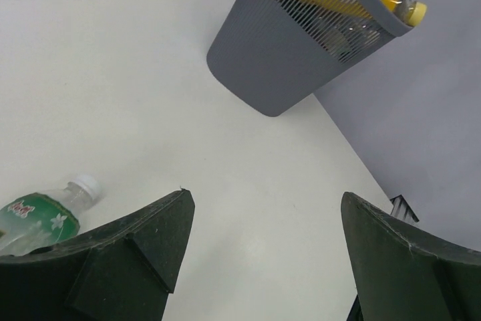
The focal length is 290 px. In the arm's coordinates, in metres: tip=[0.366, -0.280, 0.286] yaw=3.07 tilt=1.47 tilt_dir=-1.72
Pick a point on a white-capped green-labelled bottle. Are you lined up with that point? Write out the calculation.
White-capped green-labelled bottle: pixel (34, 223)
Where the gripper would land if it went straight down: (130, 276)
Offset right in the picture ≈ -0.103 m
Offset up in the picture ≈ 0.022 m
Picture right, in the arm's axes = (cos(yaw), sin(yaw)) = (cos(3.07), sin(3.07)) = (-0.997, 0.072)
Picture up, in the arm's axes = (-sin(yaw), cos(yaw)) = (-0.072, -0.997)
Move = offset right × picture right + offset up × picture up = -0.103 × (-0.997, 0.072) + 0.022 × (-0.072, -0.997) = (0.101, -0.029) m
New position = tip + move = (0.366, -0.280) + (0.101, -0.029) = (0.467, -0.309) m
Distance to move = √(0.101² + (-0.029)²) = 0.105 m
Lined up (within 0.02 m)? 0.105 ≥ 0.02, so no
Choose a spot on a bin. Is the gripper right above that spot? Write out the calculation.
Bin: pixel (289, 43)
Where the gripper would land if it went straight down: (130, 276)
Offset right in the picture ≈ 0.108 m
Offset up in the picture ≈ 0.336 m
Picture right, in the arm's axes = (cos(yaw), sin(yaw)) = (cos(3.07), sin(3.07)) = (-0.997, 0.072)
Picture up, in the arm's axes = (-sin(yaw), cos(yaw)) = (-0.072, -0.997)
Move = offset right × picture right + offset up × picture up = 0.108 × (-0.997, 0.072) + 0.336 × (-0.072, -0.997) = (-0.132, -0.327) m
New position = tip + move = (0.366, -0.280) + (-0.132, -0.327) = (0.234, -0.607) m
Distance to move = √((-0.132)² + (-0.327)²) = 0.353 m
Lined up (within 0.02 m)? 0.353 ≥ 0.02, so no
